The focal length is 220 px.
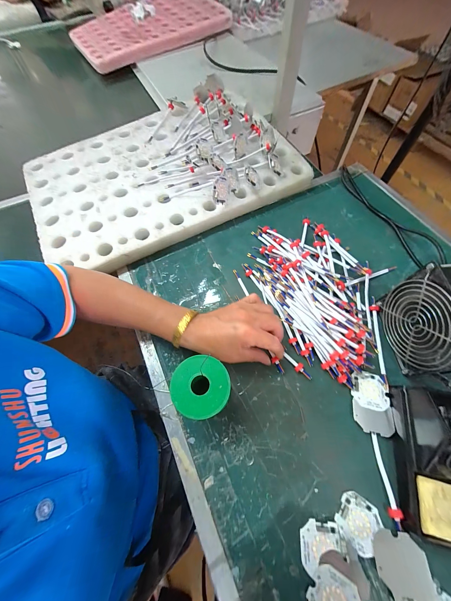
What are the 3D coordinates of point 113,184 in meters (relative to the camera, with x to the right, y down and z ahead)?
(-0.233, -0.244, 0.454)

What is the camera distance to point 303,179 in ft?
1.519

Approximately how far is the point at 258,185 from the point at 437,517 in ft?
1.745

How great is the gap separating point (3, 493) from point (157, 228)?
1.206ft

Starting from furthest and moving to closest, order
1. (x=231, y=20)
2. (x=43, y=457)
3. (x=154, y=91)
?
(x=231, y=20), (x=154, y=91), (x=43, y=457)

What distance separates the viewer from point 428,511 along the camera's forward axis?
9.24 inches

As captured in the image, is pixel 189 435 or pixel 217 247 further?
pixel 217 247

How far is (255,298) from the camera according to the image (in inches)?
12.44

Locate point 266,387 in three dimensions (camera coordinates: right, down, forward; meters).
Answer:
(0.059, 0.125, 0.310)

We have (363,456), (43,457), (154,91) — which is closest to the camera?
(43,457)

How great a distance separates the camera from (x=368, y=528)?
9.48 inches

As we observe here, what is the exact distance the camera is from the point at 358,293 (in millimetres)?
364

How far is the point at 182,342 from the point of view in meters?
0.289

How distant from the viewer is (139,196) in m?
0.434

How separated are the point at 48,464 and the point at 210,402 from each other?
0.482 feet

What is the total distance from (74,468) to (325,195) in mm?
596

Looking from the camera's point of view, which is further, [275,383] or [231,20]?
[231,20]

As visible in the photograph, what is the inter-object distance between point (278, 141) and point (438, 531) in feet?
2.148

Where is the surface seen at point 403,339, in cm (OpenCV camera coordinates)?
(24.7, 5.5, 30.0)

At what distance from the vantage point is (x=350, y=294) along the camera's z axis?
36.4 centimetres

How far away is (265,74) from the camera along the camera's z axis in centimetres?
67.3

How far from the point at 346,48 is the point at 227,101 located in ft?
2.833
